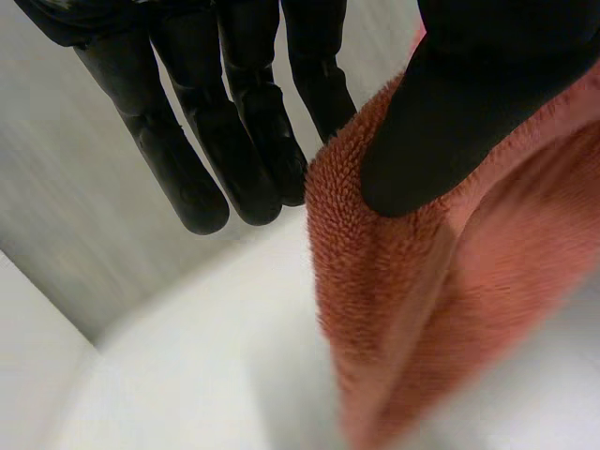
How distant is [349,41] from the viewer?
0.607 metres

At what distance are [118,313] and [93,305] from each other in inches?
1.60

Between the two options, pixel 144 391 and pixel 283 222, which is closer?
pixel 144 391

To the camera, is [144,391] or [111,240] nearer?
[144,391]

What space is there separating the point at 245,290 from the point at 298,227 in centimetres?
14.5

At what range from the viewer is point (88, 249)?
0.571 meters

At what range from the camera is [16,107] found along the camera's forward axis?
50.6 cm

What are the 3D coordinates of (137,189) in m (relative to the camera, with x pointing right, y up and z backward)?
(-0.254, 0.060, -0.571)

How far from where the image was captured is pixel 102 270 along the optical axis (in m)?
0.583

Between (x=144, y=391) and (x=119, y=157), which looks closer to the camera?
(x=144, y=391)

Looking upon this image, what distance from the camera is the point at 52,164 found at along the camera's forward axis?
533 millimetres

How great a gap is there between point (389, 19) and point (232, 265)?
1.597 ft

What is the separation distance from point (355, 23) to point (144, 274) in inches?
21.21

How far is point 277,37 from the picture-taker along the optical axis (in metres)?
0.576

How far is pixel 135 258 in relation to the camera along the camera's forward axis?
1.941ft

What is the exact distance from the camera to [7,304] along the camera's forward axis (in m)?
0.478

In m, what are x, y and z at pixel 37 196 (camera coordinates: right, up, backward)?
(-0.389, 0.047, -0.537)

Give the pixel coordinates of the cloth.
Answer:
(422, 309)
